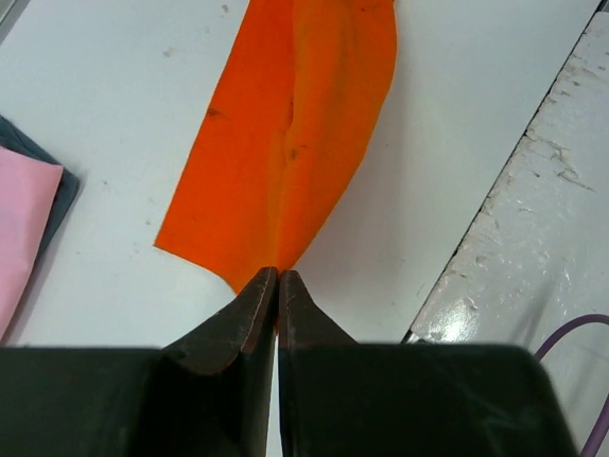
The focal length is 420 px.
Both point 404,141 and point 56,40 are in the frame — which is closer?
point 404,141

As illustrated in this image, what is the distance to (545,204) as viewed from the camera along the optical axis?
0.434m

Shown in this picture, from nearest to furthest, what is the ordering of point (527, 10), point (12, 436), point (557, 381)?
point (12, 436) < point (557, 381) < point (527, 10)

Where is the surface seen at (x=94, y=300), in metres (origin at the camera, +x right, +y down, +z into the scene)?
(-0.260, 0.090, 0.506)

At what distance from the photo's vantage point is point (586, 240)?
16.61 inches

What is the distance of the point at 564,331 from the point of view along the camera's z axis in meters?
0.406

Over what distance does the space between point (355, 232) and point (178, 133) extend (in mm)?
256

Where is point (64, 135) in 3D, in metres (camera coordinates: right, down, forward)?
(-0.326, -0.127, 0.550)

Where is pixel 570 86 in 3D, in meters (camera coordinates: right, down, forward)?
(0.286, -0.153, 0.449)

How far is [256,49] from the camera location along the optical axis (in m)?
0.512

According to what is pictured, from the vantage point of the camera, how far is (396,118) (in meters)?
0.477

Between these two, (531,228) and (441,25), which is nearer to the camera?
(531,228)

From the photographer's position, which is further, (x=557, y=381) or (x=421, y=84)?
(x=421, y=84)

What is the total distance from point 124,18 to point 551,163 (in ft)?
1.865

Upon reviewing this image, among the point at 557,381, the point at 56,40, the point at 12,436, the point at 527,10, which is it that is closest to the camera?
the point at 12,436

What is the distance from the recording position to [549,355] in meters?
0.411

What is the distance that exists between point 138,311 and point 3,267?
16.9cm

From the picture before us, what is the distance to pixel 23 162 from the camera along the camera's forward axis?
1.560 ft

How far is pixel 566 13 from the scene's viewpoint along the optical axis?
462 mm

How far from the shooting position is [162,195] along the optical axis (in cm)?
51.1

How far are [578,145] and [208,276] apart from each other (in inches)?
16.85

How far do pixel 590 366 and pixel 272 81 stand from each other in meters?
0.452

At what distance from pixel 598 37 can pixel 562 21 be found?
0.041 meters
